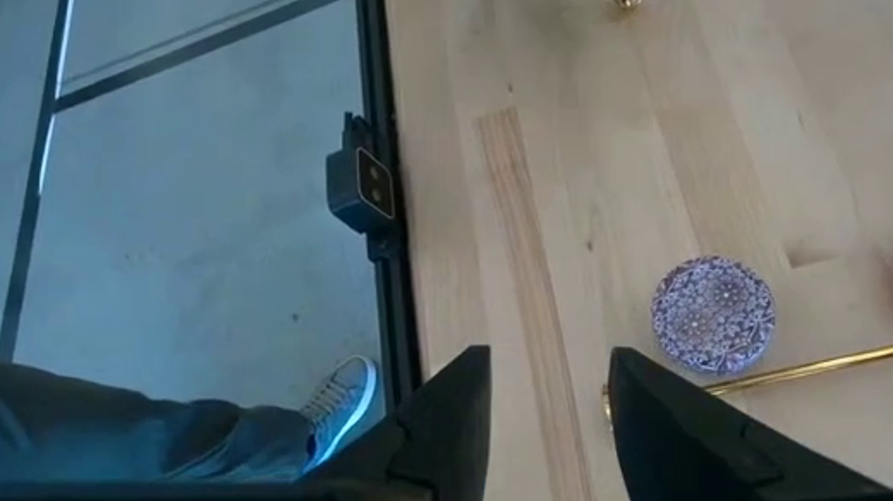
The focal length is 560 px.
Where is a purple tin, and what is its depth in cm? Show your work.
Pixel: (715, 299)
Edges: (658, 287), (769, 342)
Size in pixels = sqrt((769 - 658)^2 + (342 - 287)^2) = 124 px
Actual size: about 6.2 cm
Distance = focal length * actual size / size in pixels = 560 * 6.2 / 124 = 28.0 cm
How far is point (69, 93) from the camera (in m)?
1.968
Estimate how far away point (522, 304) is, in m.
0.366
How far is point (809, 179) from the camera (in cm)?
33.8
